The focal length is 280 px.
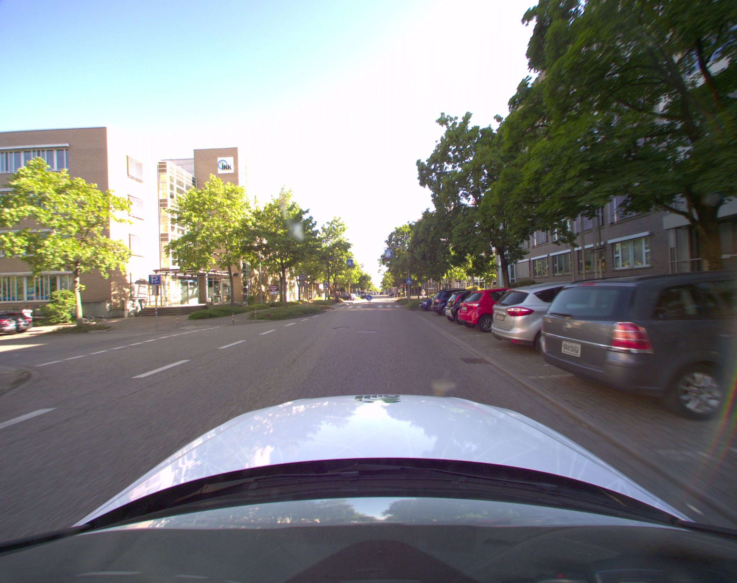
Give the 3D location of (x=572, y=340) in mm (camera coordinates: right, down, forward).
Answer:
(2775, 695, 3853)

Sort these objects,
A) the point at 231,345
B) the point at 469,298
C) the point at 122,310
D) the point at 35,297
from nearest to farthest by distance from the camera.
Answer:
the point at 231,345
the point at 469,298
the point at 122,310
the point at 35,297

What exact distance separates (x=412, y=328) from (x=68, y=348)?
13295 mm

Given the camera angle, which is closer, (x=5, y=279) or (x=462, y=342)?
(x=462, y=342)

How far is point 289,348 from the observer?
7.96 m

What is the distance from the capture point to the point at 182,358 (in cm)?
737

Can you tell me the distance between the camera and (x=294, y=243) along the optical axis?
20066 millimetres

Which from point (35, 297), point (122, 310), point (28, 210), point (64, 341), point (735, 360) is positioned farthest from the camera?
point (35, 297)

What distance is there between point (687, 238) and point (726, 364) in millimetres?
20373

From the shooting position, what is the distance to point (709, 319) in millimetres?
3103

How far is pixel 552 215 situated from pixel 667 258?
15.4 metres

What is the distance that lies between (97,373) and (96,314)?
912 inches

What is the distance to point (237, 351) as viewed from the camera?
7941mm

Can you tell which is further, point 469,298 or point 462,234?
point 462,234

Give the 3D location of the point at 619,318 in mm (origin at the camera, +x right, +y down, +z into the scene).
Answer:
(2922, 341, 3281)

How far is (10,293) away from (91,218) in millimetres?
16608

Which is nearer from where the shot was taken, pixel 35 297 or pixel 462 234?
pixel 462 234

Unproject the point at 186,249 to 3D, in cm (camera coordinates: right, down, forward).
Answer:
(-1498, -317, 2202)

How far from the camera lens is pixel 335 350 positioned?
7.28 metres

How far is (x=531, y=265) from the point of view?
3353cm

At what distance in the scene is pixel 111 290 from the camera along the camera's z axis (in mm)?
24249

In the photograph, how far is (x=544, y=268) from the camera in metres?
31.3

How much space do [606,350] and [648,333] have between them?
427 mm
